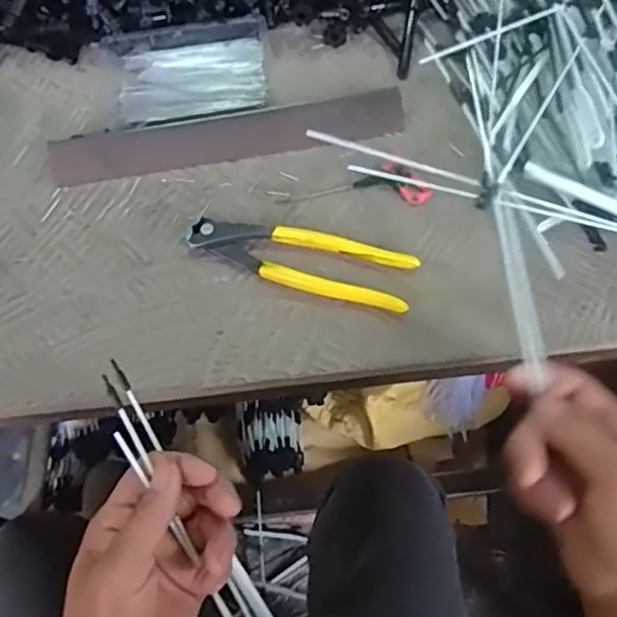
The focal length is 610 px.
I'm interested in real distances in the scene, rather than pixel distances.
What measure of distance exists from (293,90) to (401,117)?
9.9 centimetres

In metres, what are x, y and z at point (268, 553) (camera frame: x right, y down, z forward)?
(-0.070, 0.424, 1.112)

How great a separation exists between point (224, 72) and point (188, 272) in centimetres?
20.1

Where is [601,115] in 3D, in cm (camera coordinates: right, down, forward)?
(19.9, -13.1, 40.6)

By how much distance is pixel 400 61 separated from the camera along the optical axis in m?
0.536

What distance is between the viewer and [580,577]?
322 mm

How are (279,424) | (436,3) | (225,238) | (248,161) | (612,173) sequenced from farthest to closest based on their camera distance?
1. (279,424)
2. (436,3)
3. (248,161)
4. (225,238)
5. (612,173)

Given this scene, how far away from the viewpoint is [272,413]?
3.330 ft

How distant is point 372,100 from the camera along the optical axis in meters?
0.497

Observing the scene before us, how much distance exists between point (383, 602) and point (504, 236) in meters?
0.354

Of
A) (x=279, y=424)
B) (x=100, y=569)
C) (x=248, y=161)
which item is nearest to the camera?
(x=100, y=569)

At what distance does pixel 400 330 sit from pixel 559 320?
0.358 feet

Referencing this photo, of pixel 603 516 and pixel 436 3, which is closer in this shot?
pixel 603 516

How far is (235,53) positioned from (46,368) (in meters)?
0.315

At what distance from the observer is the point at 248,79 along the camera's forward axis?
52.5cm

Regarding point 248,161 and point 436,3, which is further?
point 436,3

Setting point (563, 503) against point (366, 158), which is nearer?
point (563, 503)

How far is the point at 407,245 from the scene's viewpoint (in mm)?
449

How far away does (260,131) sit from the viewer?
0.498 meters

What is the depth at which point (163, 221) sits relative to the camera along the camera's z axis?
466 millimetres

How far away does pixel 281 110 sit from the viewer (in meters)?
0.498

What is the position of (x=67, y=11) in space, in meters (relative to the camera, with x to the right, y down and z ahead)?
(-0.214, -0.264, 0.526)

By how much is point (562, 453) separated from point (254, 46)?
1.378 ft
